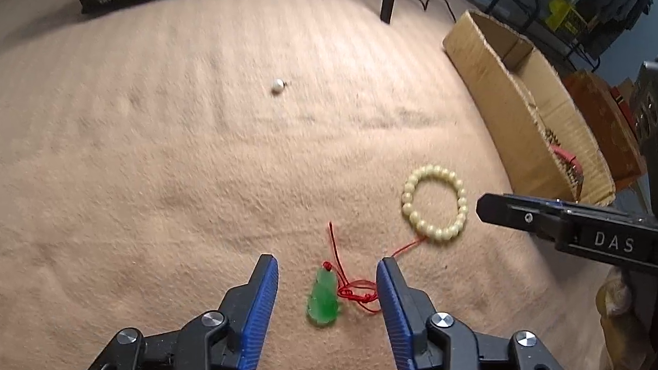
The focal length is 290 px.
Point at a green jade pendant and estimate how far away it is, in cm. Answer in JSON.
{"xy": [322, 300], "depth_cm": 15.1}
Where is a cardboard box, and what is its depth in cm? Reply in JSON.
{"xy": [525, 105], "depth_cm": 20.8}
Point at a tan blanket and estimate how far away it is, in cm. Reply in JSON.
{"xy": [124, 159], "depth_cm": 15.4}
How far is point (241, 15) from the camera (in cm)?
24.7
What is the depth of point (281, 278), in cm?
15.2
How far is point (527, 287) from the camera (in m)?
0.198
